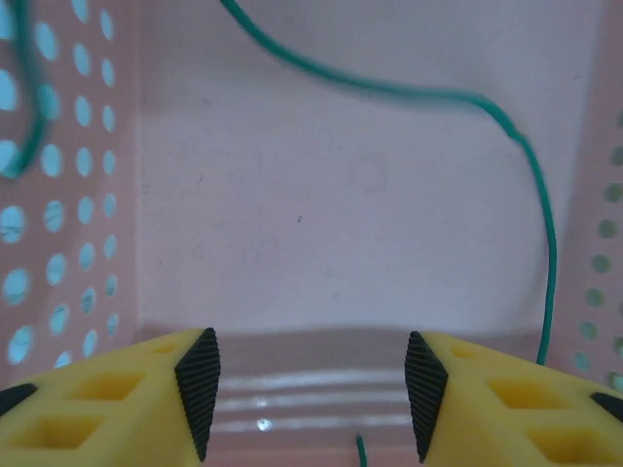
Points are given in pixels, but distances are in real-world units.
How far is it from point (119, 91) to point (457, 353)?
13.5 cm

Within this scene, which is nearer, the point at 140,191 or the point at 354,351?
the point at 140,191

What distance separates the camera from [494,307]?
0.17 metres

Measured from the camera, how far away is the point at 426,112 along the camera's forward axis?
0.16 metres

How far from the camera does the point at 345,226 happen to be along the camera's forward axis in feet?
0.53

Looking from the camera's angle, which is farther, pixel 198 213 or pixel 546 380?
pixel 198 213

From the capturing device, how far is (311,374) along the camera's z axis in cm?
17.4

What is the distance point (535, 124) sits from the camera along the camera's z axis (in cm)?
16.1

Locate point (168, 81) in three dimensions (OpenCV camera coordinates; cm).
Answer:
(-5.4, -5.8, 14.4)

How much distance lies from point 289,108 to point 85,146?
0.242 ft

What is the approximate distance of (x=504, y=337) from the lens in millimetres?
179

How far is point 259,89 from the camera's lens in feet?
0.49

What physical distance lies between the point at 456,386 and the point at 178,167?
0.12m

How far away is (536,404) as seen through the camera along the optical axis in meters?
0.07

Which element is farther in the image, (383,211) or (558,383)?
(383,211)

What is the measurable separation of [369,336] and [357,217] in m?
0.06

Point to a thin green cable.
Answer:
[458,95]

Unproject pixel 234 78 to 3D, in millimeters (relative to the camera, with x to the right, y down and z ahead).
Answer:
(-29, -60, 146)
